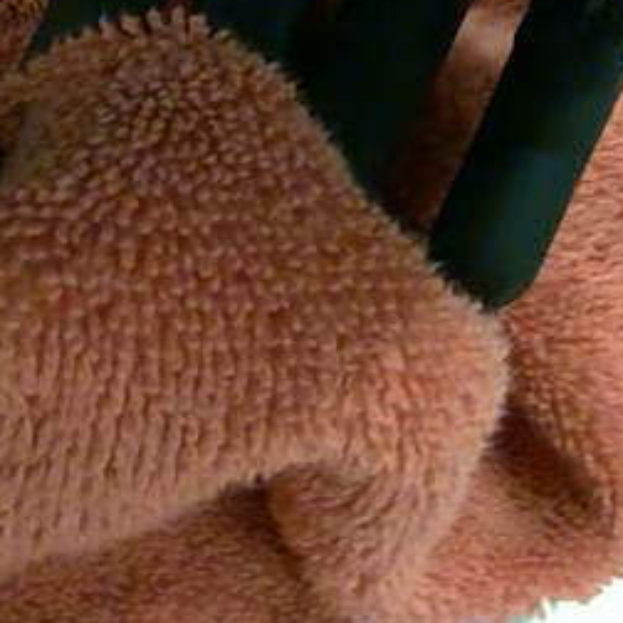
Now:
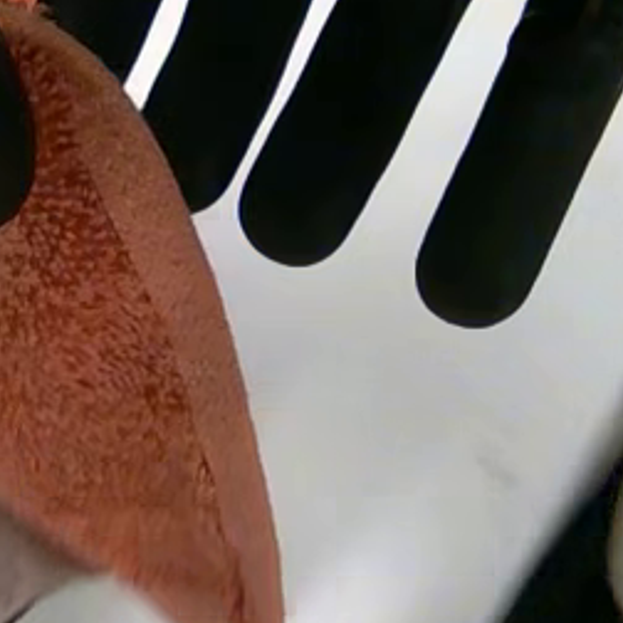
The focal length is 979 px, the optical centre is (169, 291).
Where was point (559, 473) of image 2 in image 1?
out of view
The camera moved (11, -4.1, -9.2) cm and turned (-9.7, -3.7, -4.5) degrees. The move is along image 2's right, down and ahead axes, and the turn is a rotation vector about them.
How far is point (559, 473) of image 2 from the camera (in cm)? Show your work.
In image 1: out of view, so can't triangulate
Estimated depth: about 37.1 cm
